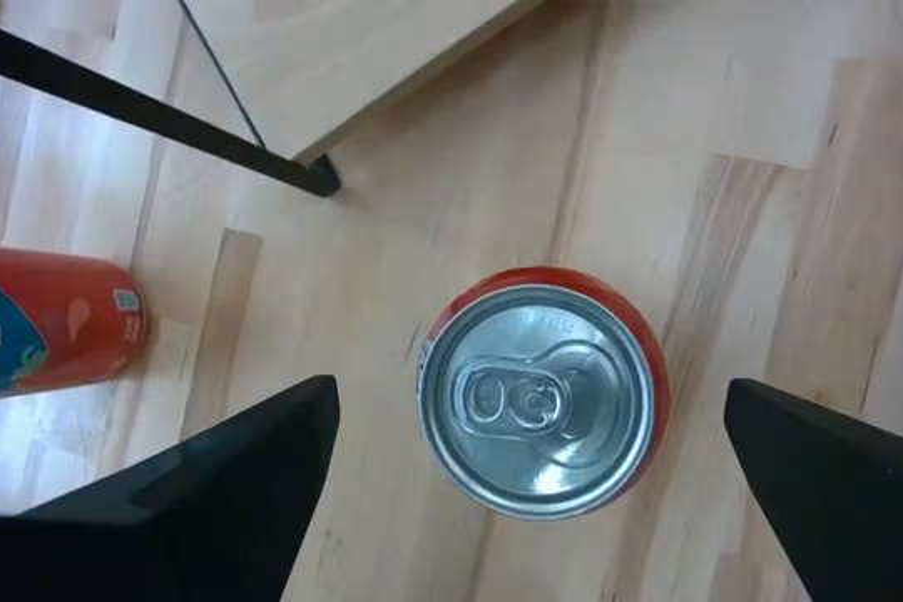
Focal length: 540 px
- gripper tip distance to the can located at (542, 397) (centimeters): 1.5
